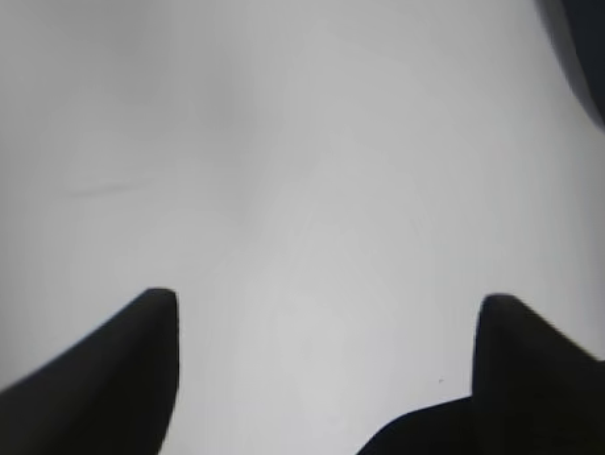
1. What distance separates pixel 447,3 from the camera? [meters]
Depth: 0.352 meters.
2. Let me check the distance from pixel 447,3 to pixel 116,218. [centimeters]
The distance is about 21.4 centimeters.
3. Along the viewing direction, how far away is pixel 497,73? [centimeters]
Close to 35.9 centimeters.
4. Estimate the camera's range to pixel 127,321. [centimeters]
Looks like 10.3 centimeters.
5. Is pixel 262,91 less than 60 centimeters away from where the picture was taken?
Yes
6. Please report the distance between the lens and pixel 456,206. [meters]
0.362 meters or so.
